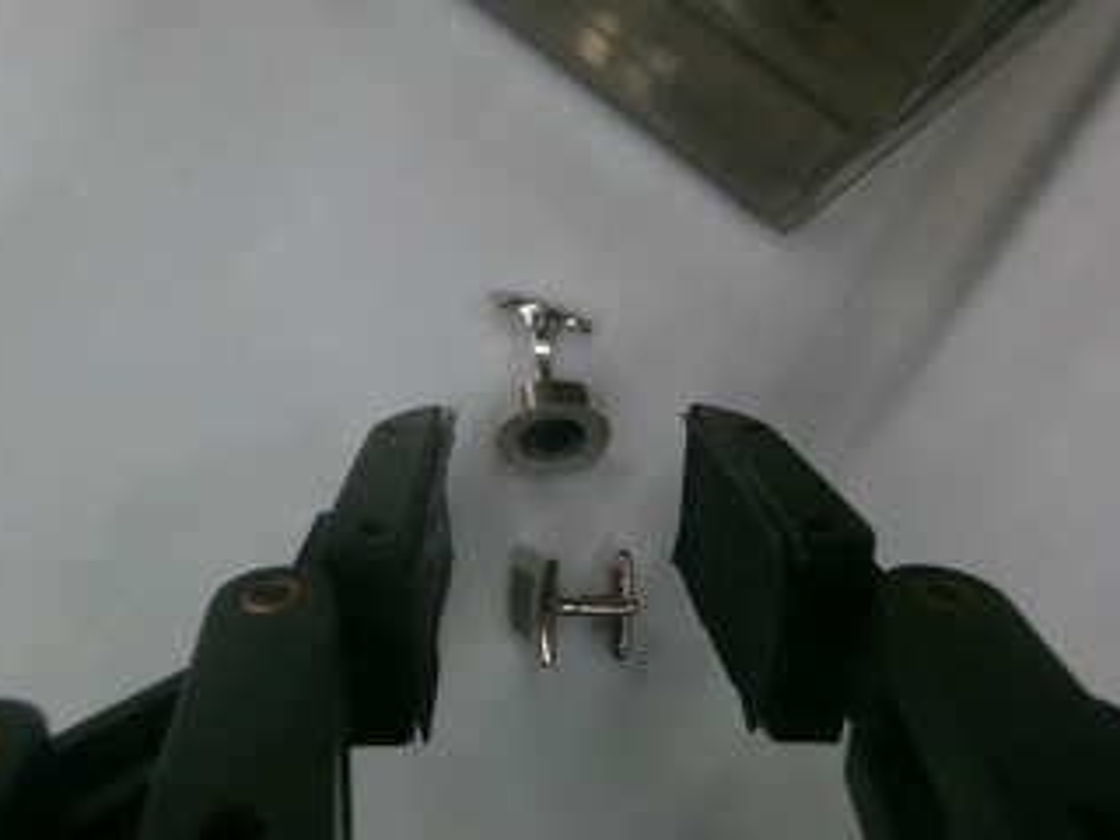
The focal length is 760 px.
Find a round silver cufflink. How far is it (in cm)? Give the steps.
Location: (551, 418)
Edges: (548, 307), (556, 475)
Span in the image = sqrt((556 - 548)^2 + (475 - 307)^2) = 168 px
Physical span: about 2.8 cm
Depth = focal length * physical span / span in the image = 760 * 2.8 / 168 = 12.7 cm
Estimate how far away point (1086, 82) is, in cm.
13.0
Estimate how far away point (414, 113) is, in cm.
12.9
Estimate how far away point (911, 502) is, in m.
0.129
